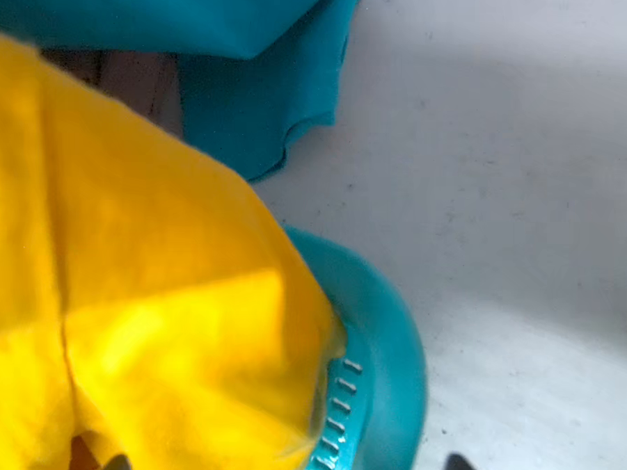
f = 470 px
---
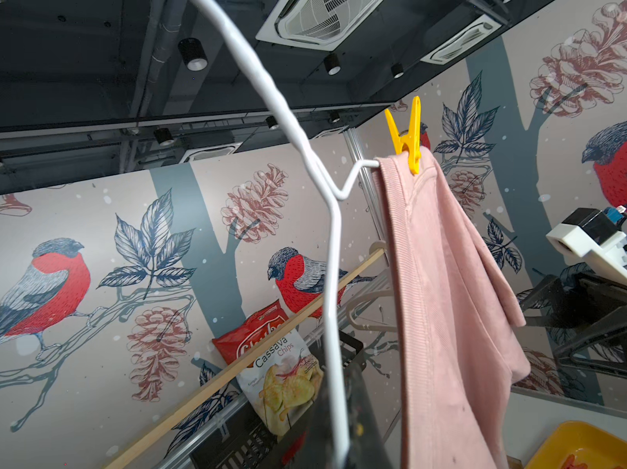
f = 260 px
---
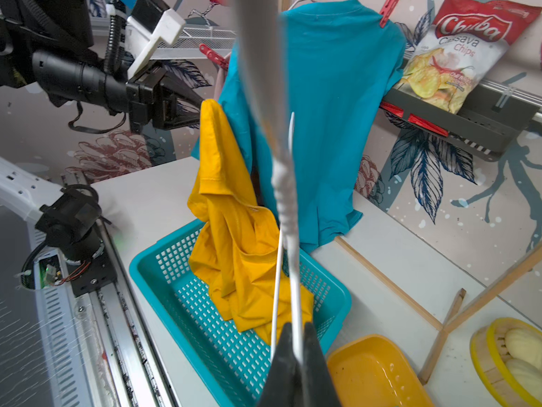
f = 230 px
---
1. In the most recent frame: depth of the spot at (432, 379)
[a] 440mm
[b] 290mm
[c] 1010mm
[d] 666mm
a
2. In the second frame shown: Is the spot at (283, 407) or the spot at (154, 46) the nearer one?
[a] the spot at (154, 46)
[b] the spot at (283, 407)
b
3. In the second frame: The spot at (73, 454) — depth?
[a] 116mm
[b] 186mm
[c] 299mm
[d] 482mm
d
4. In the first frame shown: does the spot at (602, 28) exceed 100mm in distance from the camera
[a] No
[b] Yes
b
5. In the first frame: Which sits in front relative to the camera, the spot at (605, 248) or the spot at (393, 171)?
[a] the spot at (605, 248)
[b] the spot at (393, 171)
a
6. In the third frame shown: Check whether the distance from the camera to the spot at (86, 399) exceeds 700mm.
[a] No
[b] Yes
a
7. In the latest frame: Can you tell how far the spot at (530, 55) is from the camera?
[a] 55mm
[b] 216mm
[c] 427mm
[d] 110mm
c
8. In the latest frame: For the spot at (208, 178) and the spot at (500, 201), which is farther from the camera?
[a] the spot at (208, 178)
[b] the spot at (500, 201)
b
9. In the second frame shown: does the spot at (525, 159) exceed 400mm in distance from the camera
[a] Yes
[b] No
a
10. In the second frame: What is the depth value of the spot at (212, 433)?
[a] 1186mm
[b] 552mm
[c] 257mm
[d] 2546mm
b
